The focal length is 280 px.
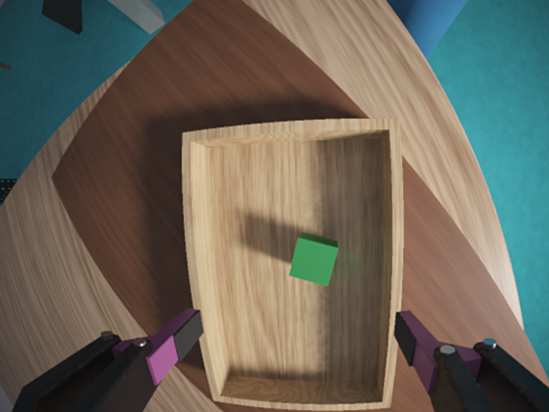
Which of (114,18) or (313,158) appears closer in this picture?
(313,158)

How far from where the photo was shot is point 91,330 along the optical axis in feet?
0.852

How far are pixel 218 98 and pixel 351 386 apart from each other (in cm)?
25.9

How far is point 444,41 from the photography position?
0.985m

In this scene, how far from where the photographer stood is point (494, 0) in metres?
0.889

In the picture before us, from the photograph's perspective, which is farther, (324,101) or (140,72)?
(140,72)

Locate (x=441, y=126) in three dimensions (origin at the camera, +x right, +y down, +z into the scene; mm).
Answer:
(125, -62, 180)

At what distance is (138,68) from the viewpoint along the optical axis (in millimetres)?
230

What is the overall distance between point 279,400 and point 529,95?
1605 mm

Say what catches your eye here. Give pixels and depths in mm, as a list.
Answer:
- block (313, 258): 174 mm
- tray (252, 249): 210 mm

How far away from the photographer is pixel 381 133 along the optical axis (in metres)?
0.170

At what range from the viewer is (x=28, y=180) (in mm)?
275

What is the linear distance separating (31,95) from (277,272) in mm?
2581

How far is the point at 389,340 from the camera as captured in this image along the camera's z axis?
161mm

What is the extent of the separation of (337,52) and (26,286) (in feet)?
1.603

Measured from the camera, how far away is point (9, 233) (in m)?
0.295

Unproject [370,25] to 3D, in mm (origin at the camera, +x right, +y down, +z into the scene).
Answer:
(73, -149, 186)
